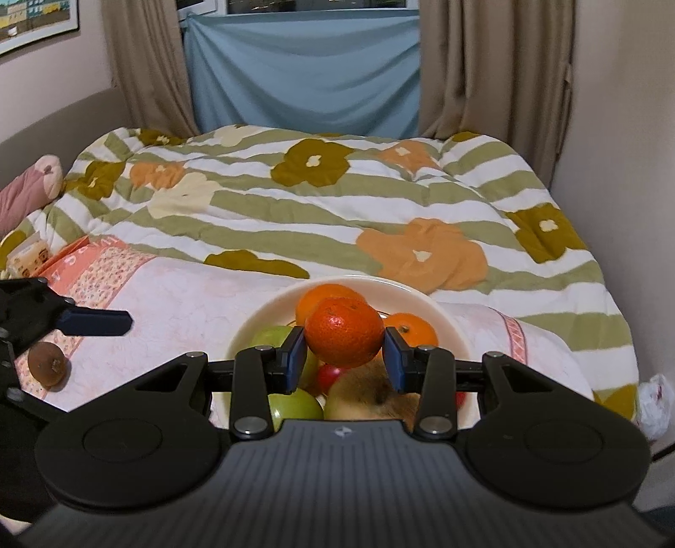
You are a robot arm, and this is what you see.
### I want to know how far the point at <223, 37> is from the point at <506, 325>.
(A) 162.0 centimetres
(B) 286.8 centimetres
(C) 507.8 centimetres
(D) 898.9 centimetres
(A)

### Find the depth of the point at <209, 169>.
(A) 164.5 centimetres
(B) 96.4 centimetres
(B)

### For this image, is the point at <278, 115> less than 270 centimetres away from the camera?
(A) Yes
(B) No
(A)

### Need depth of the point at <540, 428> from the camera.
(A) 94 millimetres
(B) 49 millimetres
(B)

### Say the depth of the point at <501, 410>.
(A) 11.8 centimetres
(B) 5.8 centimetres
(B)

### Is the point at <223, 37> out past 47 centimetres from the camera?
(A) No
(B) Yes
(B)

